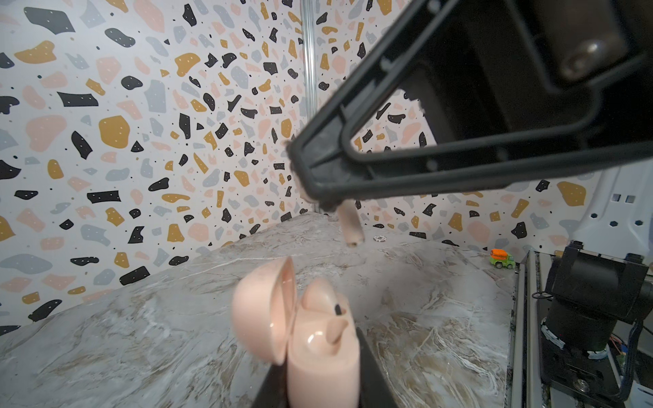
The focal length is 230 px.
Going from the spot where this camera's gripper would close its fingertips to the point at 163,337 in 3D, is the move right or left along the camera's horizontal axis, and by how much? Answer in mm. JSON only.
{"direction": "left", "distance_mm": 274}

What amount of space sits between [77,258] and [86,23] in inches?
17.55

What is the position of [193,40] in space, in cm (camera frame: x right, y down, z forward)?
(-33.0, -42.0, 58.9)

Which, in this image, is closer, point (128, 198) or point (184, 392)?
point (184, 392)

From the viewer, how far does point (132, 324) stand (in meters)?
0.431

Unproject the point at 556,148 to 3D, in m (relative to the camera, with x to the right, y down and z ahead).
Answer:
(0.053, -0.014, 0.052)

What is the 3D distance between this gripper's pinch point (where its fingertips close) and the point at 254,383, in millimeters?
293

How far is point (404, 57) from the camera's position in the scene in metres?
0.057

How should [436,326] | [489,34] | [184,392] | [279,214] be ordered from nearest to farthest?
[489,34] → [184,392] → [436,326] → [279,214]

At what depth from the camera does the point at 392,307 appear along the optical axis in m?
0.439

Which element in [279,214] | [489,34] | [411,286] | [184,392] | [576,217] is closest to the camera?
[489,34]

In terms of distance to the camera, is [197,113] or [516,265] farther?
[197,113]

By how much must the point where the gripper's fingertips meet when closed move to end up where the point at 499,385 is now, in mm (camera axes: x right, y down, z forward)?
(236, 158, 208)

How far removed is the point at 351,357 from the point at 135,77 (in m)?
0.704

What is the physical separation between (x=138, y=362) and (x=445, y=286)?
0.568 m

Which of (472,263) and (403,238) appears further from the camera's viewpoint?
(403,238)

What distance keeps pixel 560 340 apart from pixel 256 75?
2.980 ft

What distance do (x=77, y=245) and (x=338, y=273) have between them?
22.55 inches

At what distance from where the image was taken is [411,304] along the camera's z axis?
1.458ft

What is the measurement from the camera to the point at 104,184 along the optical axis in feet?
1.678

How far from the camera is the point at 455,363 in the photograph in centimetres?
33.2

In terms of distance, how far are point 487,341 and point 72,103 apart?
856mm

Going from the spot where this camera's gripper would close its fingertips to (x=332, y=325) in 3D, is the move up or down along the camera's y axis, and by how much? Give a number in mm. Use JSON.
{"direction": "up", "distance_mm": 19}

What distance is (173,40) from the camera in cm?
55.8

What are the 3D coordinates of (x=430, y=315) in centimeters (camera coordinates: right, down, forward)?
(19.9, 17.0, 41.8)

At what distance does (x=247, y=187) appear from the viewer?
785mm

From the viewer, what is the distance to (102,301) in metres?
0.497
